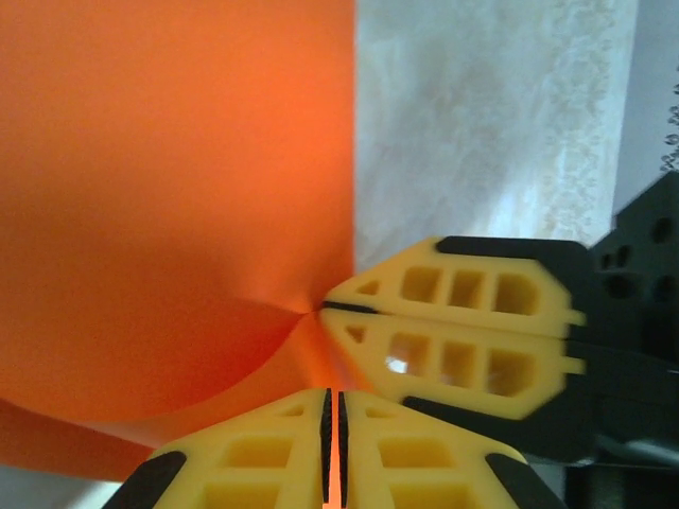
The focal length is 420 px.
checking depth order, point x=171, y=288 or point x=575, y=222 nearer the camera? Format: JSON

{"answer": "point x=171, y=288"}

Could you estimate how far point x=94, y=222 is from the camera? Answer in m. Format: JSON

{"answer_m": 0.076}

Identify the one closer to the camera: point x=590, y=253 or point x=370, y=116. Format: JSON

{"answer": "point x=590, y=253"}

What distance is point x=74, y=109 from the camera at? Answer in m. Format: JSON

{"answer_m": 0.071}

